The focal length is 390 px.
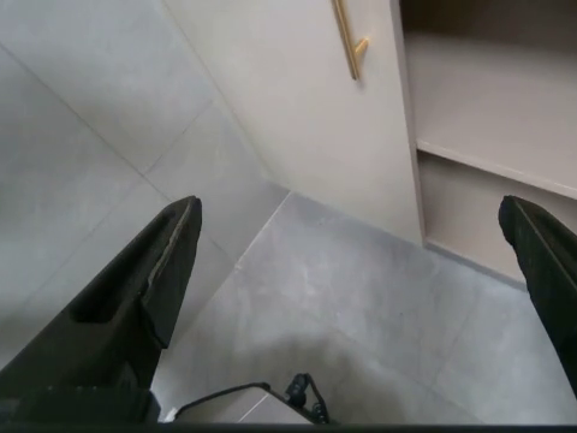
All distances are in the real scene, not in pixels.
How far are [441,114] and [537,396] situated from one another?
21.24 inches

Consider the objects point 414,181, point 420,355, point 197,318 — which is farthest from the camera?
point 197,318

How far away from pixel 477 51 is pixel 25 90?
666mm

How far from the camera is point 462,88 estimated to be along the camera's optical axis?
1.867ft

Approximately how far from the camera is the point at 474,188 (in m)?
0.780

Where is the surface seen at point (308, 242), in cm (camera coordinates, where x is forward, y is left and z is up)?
(101.9, -5.4, -6.6)

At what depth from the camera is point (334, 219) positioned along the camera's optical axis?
40.31 inches

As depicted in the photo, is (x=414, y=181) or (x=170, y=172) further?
(x=170, y=172)

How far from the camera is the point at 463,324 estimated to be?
0.781 metres

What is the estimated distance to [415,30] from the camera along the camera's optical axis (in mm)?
671

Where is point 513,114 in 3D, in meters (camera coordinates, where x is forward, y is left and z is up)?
(0.515, -0.312, 0.141)

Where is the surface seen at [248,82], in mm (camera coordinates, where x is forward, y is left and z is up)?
(660, 65, 223)

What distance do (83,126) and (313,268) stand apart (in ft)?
1.883

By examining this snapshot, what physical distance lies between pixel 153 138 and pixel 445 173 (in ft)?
1.939

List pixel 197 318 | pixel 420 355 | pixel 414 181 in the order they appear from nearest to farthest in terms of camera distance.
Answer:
pixel 414 181
pixel 420 355
pixel 197 318

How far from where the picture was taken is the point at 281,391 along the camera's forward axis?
2.803ft

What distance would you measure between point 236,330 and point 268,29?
2.305ft

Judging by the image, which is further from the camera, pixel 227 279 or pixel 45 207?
pixel 227 279

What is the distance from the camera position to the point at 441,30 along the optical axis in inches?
25.52

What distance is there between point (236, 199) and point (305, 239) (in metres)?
0.208

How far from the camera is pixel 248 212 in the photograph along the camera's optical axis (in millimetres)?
1017

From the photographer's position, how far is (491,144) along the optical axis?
0.503 meters

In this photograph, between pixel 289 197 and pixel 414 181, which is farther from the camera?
pixel 289 197
